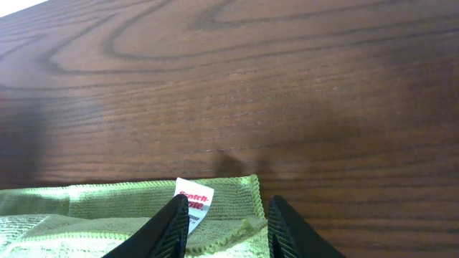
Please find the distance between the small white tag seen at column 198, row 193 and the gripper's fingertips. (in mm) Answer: 48 millimetres
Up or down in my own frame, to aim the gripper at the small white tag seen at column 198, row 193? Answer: down
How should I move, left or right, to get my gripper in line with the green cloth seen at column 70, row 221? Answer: left
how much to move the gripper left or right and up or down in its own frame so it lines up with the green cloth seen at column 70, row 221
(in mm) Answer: 103 millimetres to the left, then 47 millimetres down
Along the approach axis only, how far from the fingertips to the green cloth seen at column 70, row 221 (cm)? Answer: 3.9 centimetres
